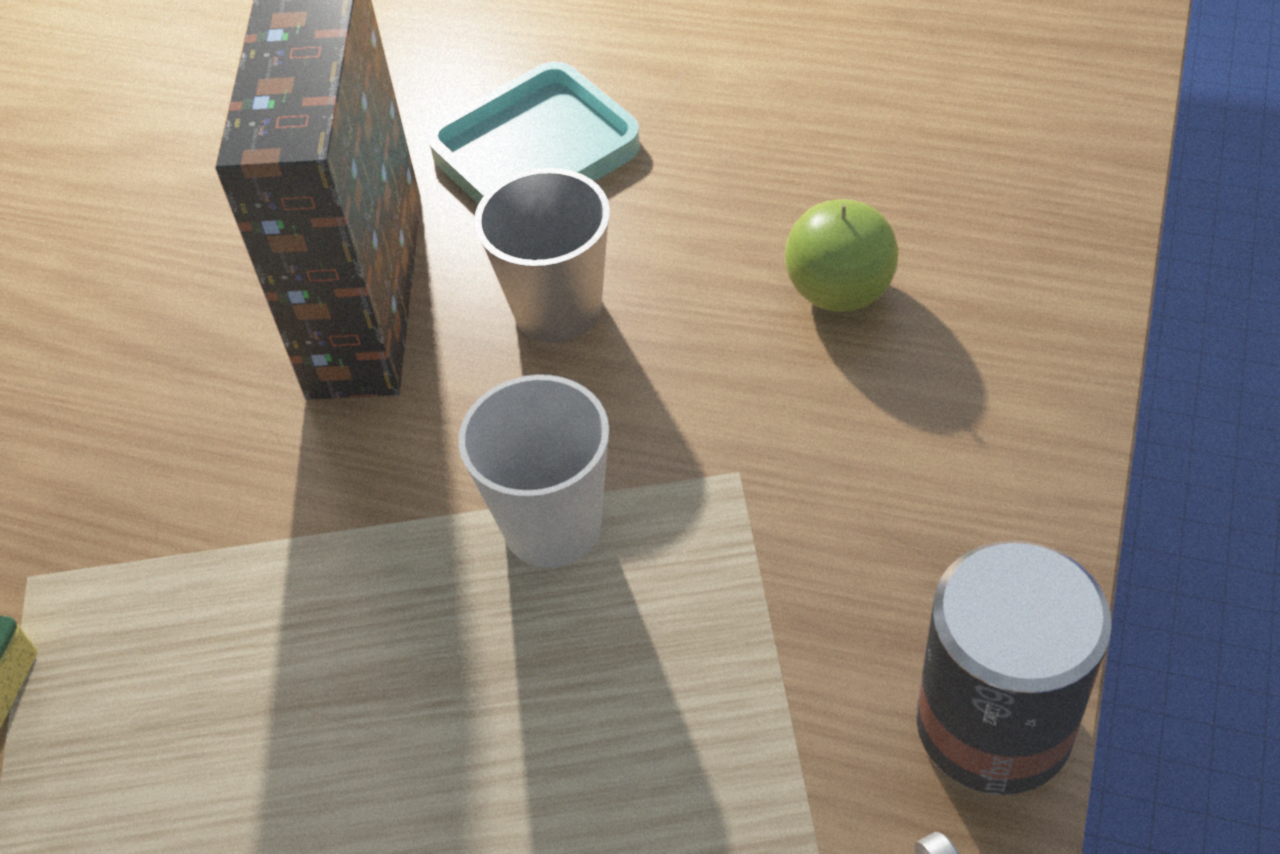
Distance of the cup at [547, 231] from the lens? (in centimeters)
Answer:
91.4 cm
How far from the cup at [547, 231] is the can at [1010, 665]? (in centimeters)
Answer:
40.3 cm
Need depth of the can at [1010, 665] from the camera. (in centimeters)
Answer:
64.2 cm
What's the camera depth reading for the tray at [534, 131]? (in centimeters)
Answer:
101.8 cm
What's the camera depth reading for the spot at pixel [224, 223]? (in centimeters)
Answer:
99.1 cm
